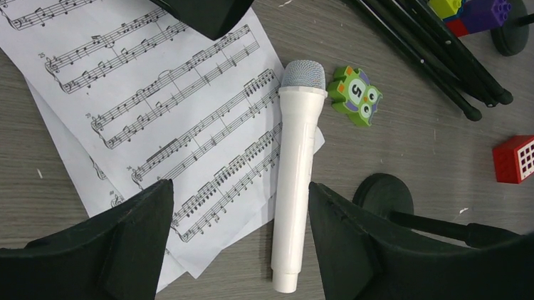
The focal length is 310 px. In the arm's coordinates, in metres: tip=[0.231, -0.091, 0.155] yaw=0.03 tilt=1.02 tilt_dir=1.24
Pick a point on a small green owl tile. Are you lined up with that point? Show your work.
Small green owl tile: at (357, 96)
Where the gripper would land if it went straight down: (164, 176)
Gap right in the image ~ 0.220 m
Gap up in the image ~ 0.089 m
Image right, in the arm's axes = (cos(yaw), sin(yaw)) = (cos(0.03), sin(0.03)) = (1.000, 0.030)
Image up, in the arm's axes = (-sin(yaw), cos(yaw)) = (-0.030, 1.000)
Move = gap right * image right + gap up * image up = 0.220 * (1.000, 0.030) + 0.089 * (-0.030, 1.000) = (0.217, 0.096) m
Goal = tip + move = (0.231, -0.091) + (0.217, 0.096) = (0.448, 0.005) m
Distance to move = sqrt(0.217**2 + 0.096**2) = 0.237 m
Lined up (within 0.02 m)? 0.237 >= 0.02, so no
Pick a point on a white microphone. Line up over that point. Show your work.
White microphone: at (302, 93)
Where the gripper would land if it went straight down: (164, 176)
Gap right in the image ~ 0.117 m
Gap up in the image ~ 0.077 m
Image right, in the arm's axes = (cos(yaw), sin(yaw)) = (cos(0.03), sin(0.03)) = (1.000, 0.030)
Image up, in the arm's axes = (-sin(yaw), cos(yaw)) = (-0.030, 1.000)
Move = gap right * image right + gap up * image up = 0.117 * (1.000, 0.030) + 0.077 * (-0.030, 1.000) = (0.115, 0.081) m
Goal = tip + move = (0.231, -0.091) + (0.115, 0.081) = (0.346, -0.010) m
Distance to move = sqrt(0.115**2 + 0.081**2) = 0.141 m
Lined up before moving (within 0.02 m)? 0.141 >= 0.02, so no
